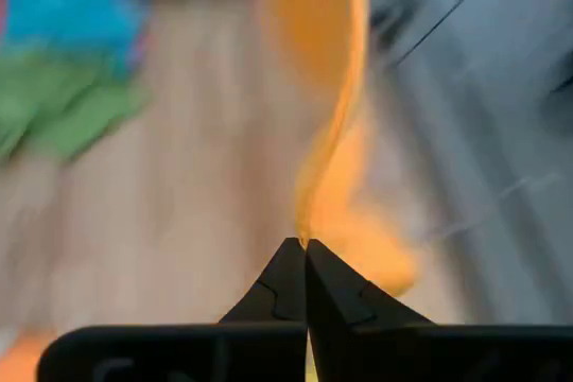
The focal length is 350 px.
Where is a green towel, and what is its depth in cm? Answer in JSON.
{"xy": [48, 100], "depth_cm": 46.1}
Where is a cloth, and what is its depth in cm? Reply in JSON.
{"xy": [85, 25], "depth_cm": 50.1}
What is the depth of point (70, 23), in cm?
50.2
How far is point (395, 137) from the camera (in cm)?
56.5
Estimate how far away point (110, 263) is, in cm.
41.7
